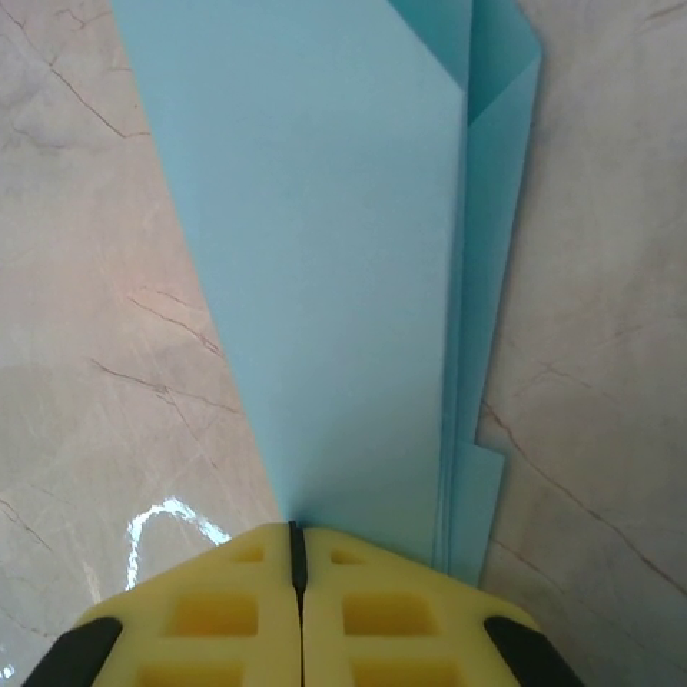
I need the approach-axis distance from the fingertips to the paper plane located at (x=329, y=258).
0.9 centimeters

